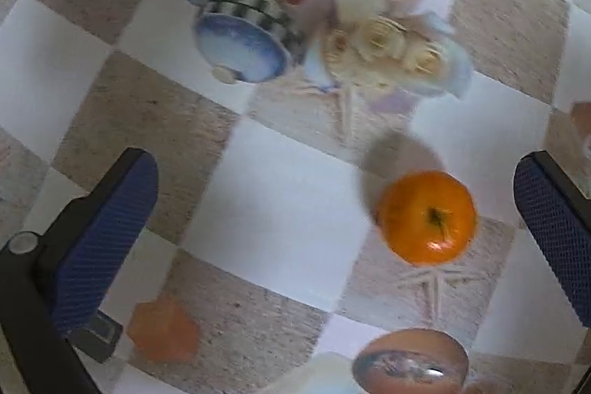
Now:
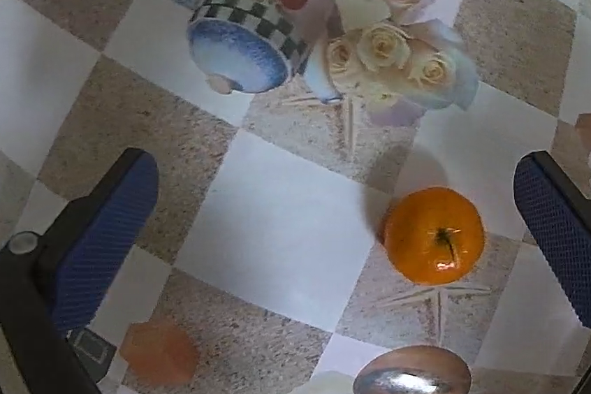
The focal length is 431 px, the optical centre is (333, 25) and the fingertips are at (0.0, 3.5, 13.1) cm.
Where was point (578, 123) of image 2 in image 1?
[572, 112]
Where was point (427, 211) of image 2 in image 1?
[420, 193]
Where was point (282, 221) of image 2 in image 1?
[282, 203]
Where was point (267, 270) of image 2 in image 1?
[267, 251]
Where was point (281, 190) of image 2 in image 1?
[281, 174]
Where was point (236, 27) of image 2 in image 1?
[239, 21]
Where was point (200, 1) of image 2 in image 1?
out of view
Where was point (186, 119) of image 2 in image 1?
[192, 108]
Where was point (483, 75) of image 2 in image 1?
[476, 65]
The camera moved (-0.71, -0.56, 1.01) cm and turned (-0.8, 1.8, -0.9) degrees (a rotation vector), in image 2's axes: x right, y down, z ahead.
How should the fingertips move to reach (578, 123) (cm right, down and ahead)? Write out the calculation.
Same point in image 1: (572, 112)
Lens distortion: too large to triangulate
Depth by eye ≈ 18.3 cm
Right of the camera ≈ 12.0 cm
Down from the camera ≈ 4.8 cm
From the fingertips = (right, down, depth) - fingertips = (12.0, 4.8, 18.3) - (0.0, 3.5, 13.1) = (12.0, 1.3, 5.2) cm
Would the fingertips close on that exact spot? no
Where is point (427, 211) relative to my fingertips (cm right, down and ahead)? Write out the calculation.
Same point in image 1: (420, 193)
Lens distortion: too large to triangulate
Depth by eye ≈ 13.5 cm
Right of the camera ≈ 3.2 cm
Down from the camera ≈ 6.4 cm
From the fingertips = (right, down, depth) - fingertips = (3.2, 6.4, 13.5) - (0.0, 3.5, 13.1) = (3.2, 2.9, 0.4) cm
Would the fingertips close on that exact spot? no
